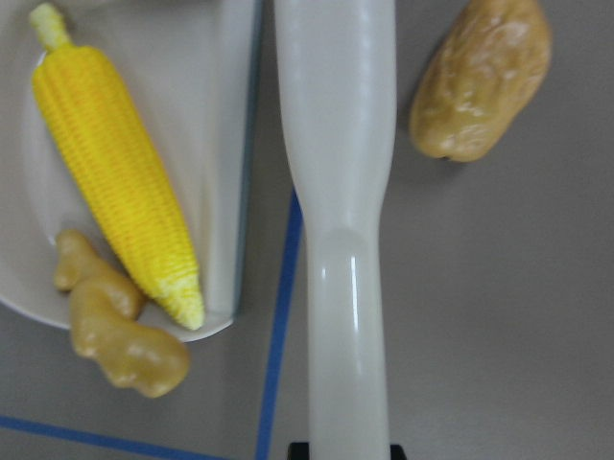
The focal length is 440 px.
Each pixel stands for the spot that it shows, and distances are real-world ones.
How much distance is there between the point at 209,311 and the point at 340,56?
0.222 metres

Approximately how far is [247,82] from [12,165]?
171mm

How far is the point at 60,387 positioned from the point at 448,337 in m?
0.294

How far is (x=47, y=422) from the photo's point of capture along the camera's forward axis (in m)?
0.350

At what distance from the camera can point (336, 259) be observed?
0.427ft

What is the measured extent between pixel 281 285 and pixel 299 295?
0.015m

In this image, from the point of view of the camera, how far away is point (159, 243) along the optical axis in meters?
0.268

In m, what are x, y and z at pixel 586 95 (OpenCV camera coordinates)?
(0.166, -0.080, 0.264)

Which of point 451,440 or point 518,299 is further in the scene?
point 451,440

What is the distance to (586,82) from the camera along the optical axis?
0.861 ft

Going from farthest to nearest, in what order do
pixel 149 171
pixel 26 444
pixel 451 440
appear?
pixel 26 444 → pixel 451 440 → pixel 149 171

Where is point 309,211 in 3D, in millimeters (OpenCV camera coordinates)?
(0, -5, 135)

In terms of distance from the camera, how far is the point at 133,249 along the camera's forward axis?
26.7 centimetres

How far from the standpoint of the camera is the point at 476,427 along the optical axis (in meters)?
0.314

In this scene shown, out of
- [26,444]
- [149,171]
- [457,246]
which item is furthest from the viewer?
[26,444]

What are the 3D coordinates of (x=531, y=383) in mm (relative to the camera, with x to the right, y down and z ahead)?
(153, 107, 303)

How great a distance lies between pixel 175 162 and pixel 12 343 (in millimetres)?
196

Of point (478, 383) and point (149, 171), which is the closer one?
point (149, 171)

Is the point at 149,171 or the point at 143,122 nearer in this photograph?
the point at 149,171

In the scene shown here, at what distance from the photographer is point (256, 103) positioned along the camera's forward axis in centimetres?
28.5

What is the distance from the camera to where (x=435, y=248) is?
29.1 centimetres

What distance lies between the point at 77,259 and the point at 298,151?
0.217m

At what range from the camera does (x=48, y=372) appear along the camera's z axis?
341 millimetres
